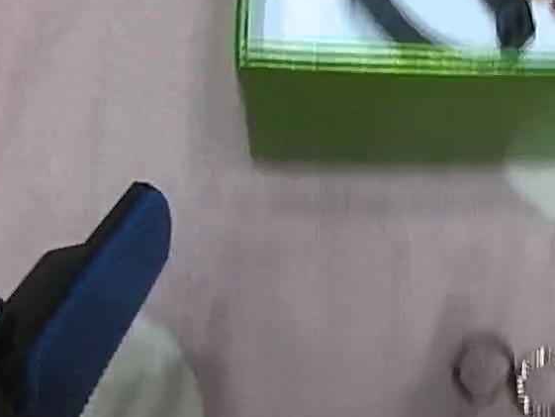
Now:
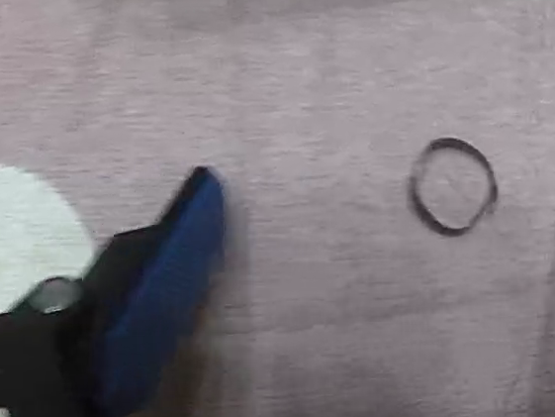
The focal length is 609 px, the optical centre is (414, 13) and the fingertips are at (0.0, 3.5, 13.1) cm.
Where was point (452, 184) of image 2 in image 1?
[484, 372]
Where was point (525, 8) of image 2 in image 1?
out of view
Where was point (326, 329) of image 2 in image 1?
out of view
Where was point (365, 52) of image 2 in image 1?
[429, 255]
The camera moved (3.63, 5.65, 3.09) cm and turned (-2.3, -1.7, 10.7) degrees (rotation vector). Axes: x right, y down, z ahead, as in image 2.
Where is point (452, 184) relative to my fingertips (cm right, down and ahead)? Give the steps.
Match in image 1: (484, 372)
Lens distortion: too large to triangulate
Estimated depth ≈ 13.6 cm
Right of the camera = (x − centre x) × depth ÷ focal length = (452 − 414) × 13.6 ÷ 609 = 0.8 cm
Down from the camera = (y − centre y) × depth ÷ focal length = (184 − 13) × 13.6 ÷ 609 = 3.8 cm
From the fingertips = (right, down, depth) − fingertips = (0.8, 3.8, 13.6) − (0.0, 3.5, 13.1) = (0.8, 0.3, 0.5) cm
Between the fingers? yes
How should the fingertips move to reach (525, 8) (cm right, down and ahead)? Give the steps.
Match in image 1: out of view, so can't triangulate
Estimated depth ≈ 16.4 cm
Right of the camera = (x − centre x) × depth ÷ focal length = (525 − 414) × 16.4 ÷ 609 = 3.0 cm
Down from the camera = (y − centre y) × depth ÷ focal length = (8 − 13) × 16.4 ÷ 609 = -0.1 cm
From the fingertips = (right, down, depth) − fingertips = (3.0, -0.1, 16.4) − (0.0, 3.5, 13.1) = (3.0, -3.6, 3.3) cm
Between the fingers? no
